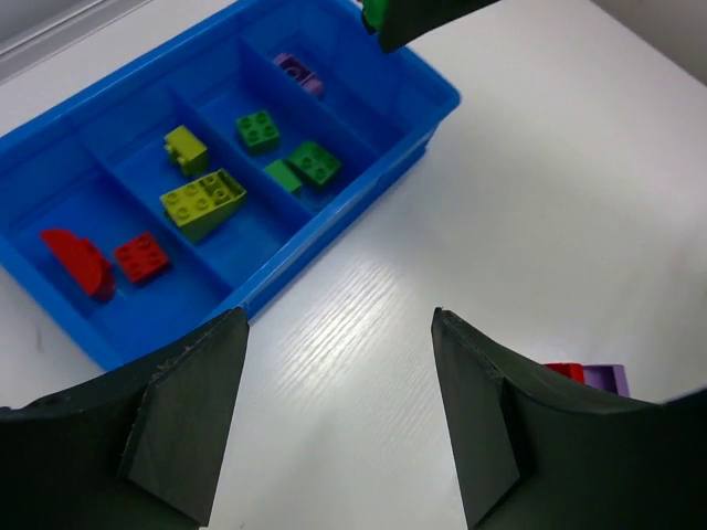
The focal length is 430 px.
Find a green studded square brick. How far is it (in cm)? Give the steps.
Pixel: (256, 129)
Edge pixels: (248, 116), (267, 152)
Size in the image = √((267 − 248)² + (152 − 116)²) = 41 px
Physical size ≈ 3.7 cm
Depth = focal length × physical size ÷ size in the image = 430 × 3.7 ÷ 41 = 38.8 cm
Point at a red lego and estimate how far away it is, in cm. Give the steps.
Pixel: (140, 258)
Edge pixels: (129, 241), (155, 277)
Size in the image = √((155 − 129)² + (277 − 241)²) = 44 px
Physical size ≈ 3.5 cm
Depth = focal length × physical size ÷ size in the image = 430 × 3.5 ÷ 44 = 34.2 cm
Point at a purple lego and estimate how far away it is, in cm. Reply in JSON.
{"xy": [608, 378], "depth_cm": 34.7}
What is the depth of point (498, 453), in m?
0.083
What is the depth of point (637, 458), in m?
0.048
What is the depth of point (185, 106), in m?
0.362
